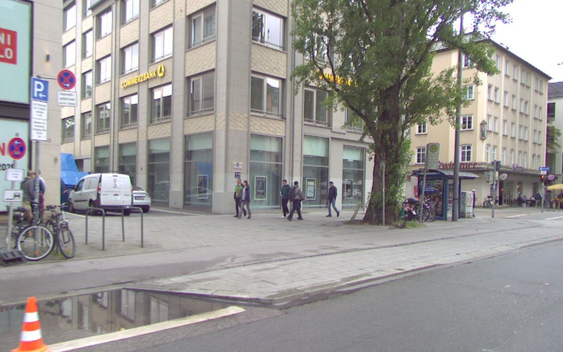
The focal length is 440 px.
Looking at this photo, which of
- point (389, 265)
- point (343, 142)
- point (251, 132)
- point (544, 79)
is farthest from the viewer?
point (544, 79)

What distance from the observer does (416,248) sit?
38.8 ft

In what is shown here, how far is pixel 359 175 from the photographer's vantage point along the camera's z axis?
31797mm

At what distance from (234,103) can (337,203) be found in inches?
408

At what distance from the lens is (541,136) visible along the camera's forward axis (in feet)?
193

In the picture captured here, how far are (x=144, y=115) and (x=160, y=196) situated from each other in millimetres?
5125

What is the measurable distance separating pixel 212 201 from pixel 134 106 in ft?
46.3

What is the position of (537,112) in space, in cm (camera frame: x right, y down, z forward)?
(3055, -730, 5830)

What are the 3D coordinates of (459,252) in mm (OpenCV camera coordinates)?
(4240, 1782, 11282)

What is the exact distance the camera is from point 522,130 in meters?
53.7

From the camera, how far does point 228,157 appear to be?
2185 cm

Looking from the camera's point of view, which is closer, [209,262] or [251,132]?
[209,262]

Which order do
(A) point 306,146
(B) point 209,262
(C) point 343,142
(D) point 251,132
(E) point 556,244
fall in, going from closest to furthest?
1. (B) point 209,262
2. (E) point 556,244
3. (D) point 251,132
4. (A) point 306,146
5. (C) point 343,142

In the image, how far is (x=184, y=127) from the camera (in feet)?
79.9

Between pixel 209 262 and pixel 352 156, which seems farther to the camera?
pixel 352 156

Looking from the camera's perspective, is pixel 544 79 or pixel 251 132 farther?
pixel 544 79

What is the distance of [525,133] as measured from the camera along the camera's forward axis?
181 ft

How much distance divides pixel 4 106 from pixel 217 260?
1069 centimetres

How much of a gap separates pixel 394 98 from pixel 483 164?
3158 cm

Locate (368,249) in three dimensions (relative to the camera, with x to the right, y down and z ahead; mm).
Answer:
(2142, 1773, 11389)

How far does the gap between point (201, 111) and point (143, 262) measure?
1623 centimetres

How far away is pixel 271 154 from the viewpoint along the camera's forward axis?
25.0 m

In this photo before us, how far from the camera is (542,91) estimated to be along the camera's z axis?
59.2m
